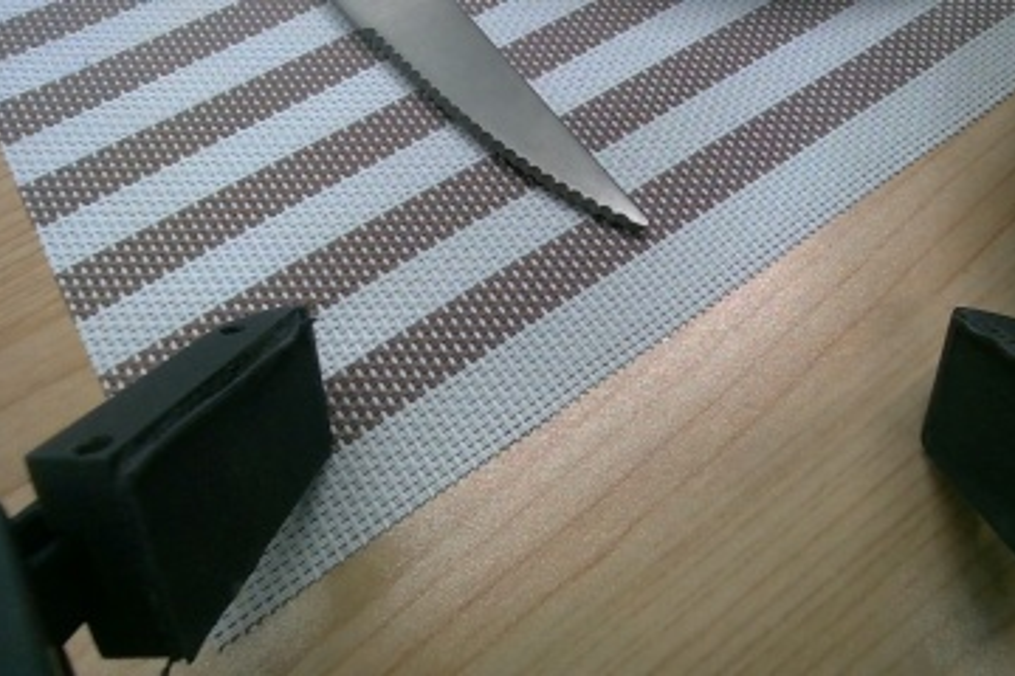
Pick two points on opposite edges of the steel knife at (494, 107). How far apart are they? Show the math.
True size ≈ 1.6 cm
Edges: (470, 135), (521, 78)
Apparent size = √((521 − 470)² + (135 − 78)²) = 76 px
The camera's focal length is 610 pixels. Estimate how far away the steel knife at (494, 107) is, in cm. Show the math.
Distance = focal length × true size / apparent size = 610 × 1.6 / 76 = 12.8 cm
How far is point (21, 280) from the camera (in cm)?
10.5
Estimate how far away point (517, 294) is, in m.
0.104
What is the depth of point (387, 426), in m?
0.095
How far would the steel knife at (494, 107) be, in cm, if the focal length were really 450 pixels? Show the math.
Distance = focal length × true size / apparent size = 450 × 1.6 / 76 = 9.5 cm
